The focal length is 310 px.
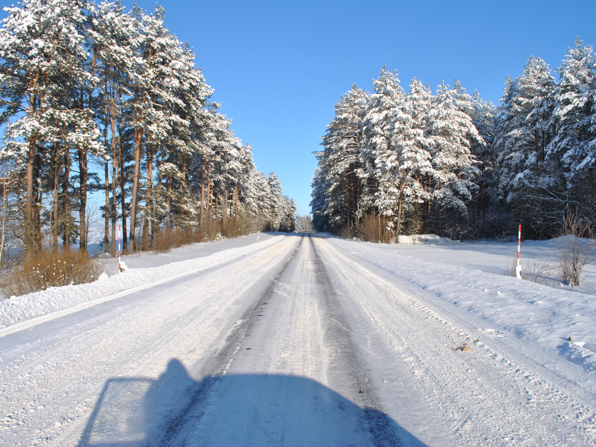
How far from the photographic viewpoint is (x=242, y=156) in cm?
4135

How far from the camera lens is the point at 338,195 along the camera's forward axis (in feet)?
128

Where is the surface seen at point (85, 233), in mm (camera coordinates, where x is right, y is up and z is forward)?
(-9510, -467, 14220)

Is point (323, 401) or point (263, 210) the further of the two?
point (263, 210)

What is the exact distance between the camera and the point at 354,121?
32226mm

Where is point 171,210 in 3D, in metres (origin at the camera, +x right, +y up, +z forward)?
(-10.68, 1.07, 26.65)

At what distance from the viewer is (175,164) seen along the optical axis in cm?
2691

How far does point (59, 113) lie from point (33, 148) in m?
1.71

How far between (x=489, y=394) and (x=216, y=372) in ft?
8.71

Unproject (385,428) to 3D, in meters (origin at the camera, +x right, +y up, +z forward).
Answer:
(0.67, -1.57, 2.39)

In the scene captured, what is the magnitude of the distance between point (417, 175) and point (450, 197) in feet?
12.1

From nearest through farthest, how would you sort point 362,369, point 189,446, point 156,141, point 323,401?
1. point 189,446
2. point 323,401
3. point 362,369
4. point 156,141

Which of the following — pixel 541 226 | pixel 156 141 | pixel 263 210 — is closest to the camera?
pixel 156 141

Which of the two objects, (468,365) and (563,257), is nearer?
(468,365)

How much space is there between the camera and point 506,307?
542 centimetres

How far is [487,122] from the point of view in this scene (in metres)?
38.0

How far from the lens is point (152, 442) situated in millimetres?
2255

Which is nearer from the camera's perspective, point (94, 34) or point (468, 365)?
point (468, 365)

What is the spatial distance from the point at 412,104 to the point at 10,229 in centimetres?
2677

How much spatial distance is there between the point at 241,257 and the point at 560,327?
1279 cm

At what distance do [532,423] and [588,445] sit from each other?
33cm

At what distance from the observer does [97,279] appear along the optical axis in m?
8.45

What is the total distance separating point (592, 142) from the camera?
20924 mm
